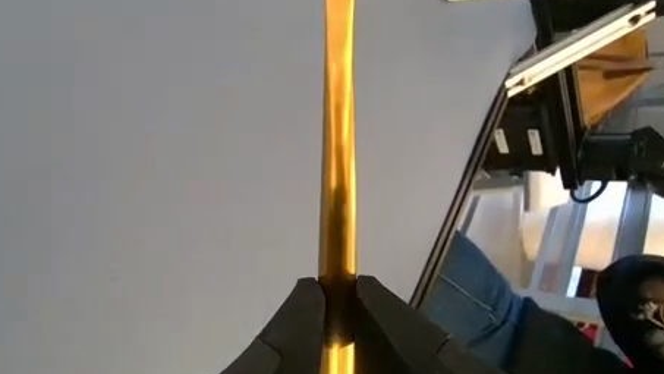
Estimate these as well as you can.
Give the depth of the point at (15, 285) relative to the camera. Roughly is fine. Answer: 0.15m.
Farther one, the point at (386, 355) or the point at (15, 172)? Answer: The point at (15, 172).
Nearer to camera: the point at (81, 198), or the point at (392, 184)? Answer: The point at (81, 198).
Camera distance of the point at (362, 75)? Roughly is fine. Answer: 0.30m.
From the camera's point of view, is the point at (74, 91) more than 0.34m away? Answer: No.
Work out how far the point at (15, 172) is from the point at (386, 355). Roughly is fine. Answer: 0.14m.
